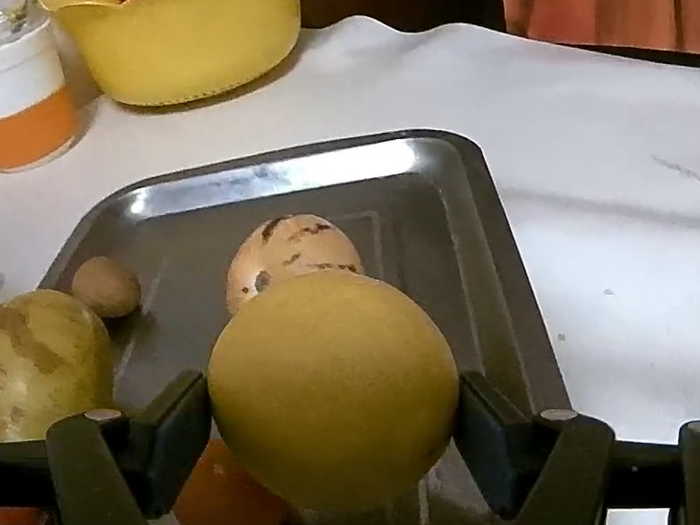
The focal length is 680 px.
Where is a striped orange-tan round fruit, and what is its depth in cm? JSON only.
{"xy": [286, 247], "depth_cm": 22.3}
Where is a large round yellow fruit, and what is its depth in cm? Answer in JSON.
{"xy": [331, 377], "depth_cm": 12.0}
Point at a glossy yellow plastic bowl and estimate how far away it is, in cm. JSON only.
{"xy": [200, 39], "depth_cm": 44.4}
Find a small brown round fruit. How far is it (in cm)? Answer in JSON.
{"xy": [105, 287], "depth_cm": 27.2}
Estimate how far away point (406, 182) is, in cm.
33.2
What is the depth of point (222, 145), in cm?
42.5
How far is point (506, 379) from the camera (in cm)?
20.1
